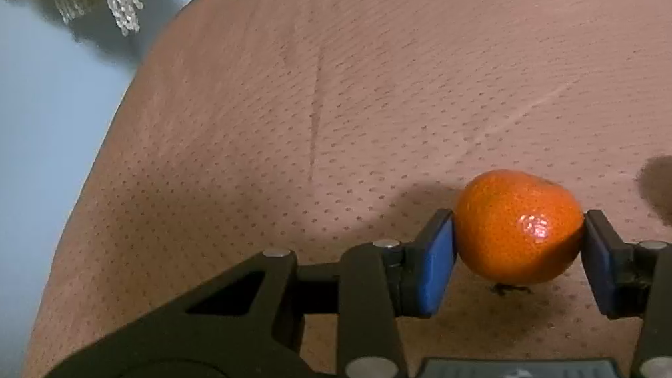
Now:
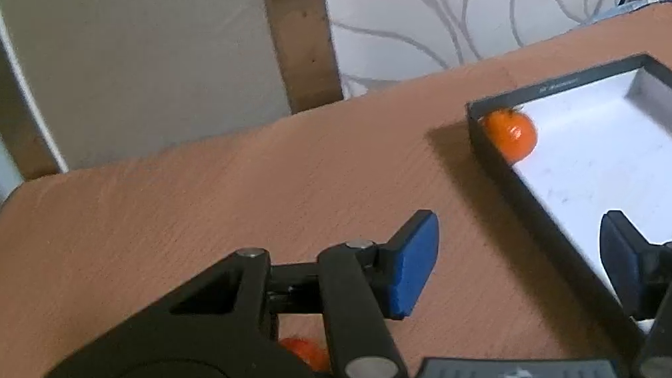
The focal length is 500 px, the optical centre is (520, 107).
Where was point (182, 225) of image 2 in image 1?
[497, 21]
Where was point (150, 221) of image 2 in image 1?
[445, 13]
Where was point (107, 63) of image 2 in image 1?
out of view
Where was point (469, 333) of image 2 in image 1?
out of view
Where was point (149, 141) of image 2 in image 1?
out of view
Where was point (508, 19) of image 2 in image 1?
out of view
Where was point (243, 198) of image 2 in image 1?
[577, 5]
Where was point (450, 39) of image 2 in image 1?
out of view
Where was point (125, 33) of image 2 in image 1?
out of view
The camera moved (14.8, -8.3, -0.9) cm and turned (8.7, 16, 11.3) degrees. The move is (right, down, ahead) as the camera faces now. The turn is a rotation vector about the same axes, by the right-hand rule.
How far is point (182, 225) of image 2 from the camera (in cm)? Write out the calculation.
Same point in image 1: (497, 21)
Lens distortion: too large to triangulate
Depth by eye ≈ 30.0 cm
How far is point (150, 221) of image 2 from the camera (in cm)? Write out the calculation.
Same point in image 1: (445, 13)
Lens distortion: too large to triangulate
Depth by eye ≈ 30.0 cm
